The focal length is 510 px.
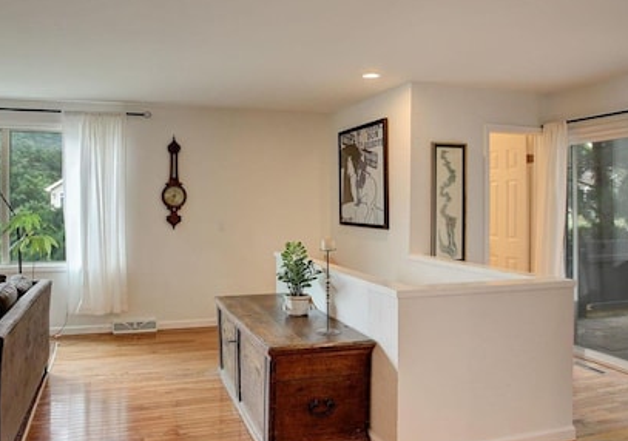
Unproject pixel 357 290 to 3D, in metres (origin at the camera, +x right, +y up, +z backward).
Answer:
(0.24, -0.40, -2.97)

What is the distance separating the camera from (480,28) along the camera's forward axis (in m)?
3.07

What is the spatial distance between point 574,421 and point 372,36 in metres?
2.69

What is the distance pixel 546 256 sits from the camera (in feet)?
15.7

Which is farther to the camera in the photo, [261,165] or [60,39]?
[261,165]

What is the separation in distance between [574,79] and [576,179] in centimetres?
92

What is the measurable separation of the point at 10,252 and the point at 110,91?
1994mm

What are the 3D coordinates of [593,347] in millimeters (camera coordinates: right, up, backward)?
(2412, -1107, -4717)

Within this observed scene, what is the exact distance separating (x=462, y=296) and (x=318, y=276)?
1.02 m

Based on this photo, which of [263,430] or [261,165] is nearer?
[263,430]

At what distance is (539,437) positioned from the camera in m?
2.95

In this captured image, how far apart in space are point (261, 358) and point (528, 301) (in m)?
1.49

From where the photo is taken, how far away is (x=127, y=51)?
333 centimetres

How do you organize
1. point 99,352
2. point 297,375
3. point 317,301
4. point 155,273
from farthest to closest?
1. point 155,273
2. point 99,352
3. point 317,301
4. point 297,375

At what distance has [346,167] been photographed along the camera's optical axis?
17.9 ft

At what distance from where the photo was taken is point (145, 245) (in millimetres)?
5275

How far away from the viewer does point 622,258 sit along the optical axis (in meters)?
4.46

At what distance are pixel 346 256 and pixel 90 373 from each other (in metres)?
2.79

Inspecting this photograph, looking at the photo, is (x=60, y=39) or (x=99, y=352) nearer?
(x=60, y=39)

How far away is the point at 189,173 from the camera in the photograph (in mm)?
5416

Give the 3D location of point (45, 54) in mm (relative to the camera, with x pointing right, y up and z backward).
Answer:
(-1869, 1155, -3341)

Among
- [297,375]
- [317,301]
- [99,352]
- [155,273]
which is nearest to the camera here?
[297,375]

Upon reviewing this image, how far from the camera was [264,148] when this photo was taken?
18.8ft
